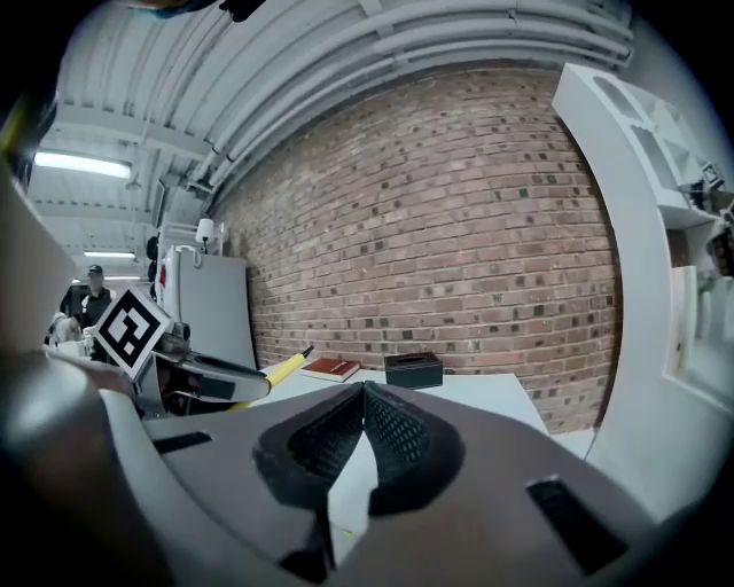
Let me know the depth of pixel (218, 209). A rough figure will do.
Somewhere near 167 cm.
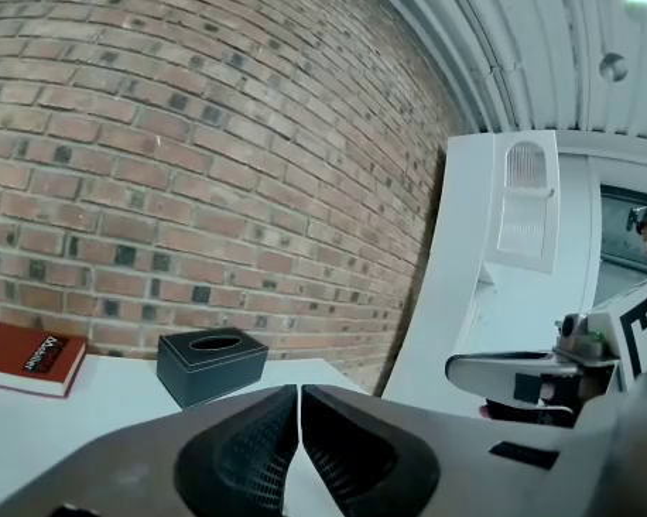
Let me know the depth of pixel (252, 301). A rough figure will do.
Somewhere near 52 cm.
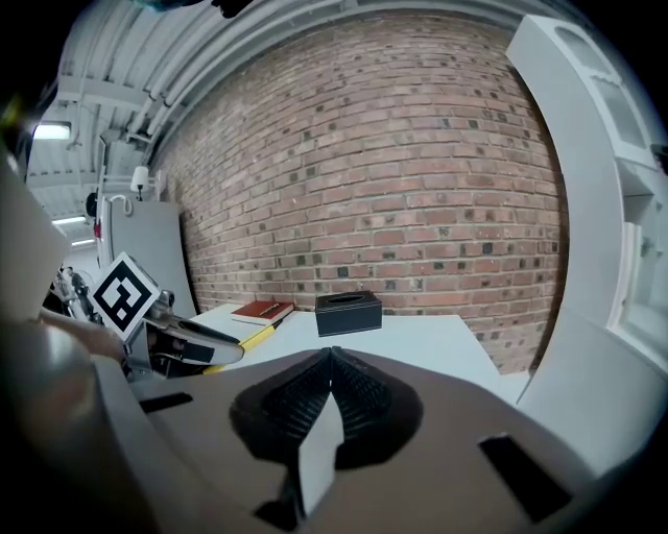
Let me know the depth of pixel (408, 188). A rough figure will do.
Somewhere near 47 cm.
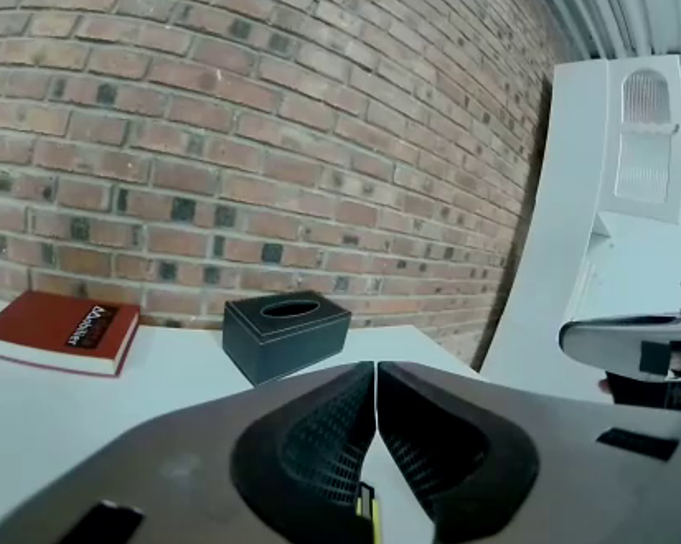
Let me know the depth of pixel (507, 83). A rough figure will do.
Somewhere near 62 cm.
